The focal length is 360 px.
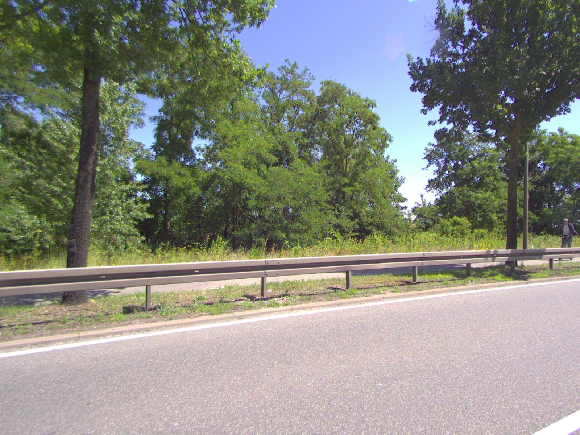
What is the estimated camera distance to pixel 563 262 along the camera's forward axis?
42.1 feet

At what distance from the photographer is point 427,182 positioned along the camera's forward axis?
33347 millimetres

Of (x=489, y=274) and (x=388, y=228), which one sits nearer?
(x=489, y=274)

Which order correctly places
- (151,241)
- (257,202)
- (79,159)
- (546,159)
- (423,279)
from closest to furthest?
(79,159) < (423,279) < (257,202) < (151,241) < (546,159)

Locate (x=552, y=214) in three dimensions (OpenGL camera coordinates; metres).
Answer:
(23.00, 0.24, -30.95)

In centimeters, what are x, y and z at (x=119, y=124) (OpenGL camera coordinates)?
(-561, 294, -1186)

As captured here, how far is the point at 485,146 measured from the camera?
3042 cm

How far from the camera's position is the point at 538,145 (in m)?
35.4

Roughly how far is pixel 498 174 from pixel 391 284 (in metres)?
35.4

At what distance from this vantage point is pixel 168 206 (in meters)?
17.2

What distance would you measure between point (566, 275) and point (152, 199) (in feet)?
56.5

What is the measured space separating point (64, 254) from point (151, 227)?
610 inches

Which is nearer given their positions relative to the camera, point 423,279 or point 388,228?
point 423,279

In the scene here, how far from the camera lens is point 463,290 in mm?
7510

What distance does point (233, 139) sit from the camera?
17.9m

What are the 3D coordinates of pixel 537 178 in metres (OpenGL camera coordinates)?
(23.59, 3.54, -33.66)

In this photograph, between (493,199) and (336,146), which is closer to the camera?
(336,146)

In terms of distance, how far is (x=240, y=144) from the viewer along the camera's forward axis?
59.1 feet

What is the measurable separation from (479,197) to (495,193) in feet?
11.8

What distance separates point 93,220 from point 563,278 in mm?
14694

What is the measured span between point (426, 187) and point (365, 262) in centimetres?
3021

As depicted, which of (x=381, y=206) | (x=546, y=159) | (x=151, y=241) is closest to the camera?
(x=151, y=241)

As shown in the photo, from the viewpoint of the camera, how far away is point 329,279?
835 cm
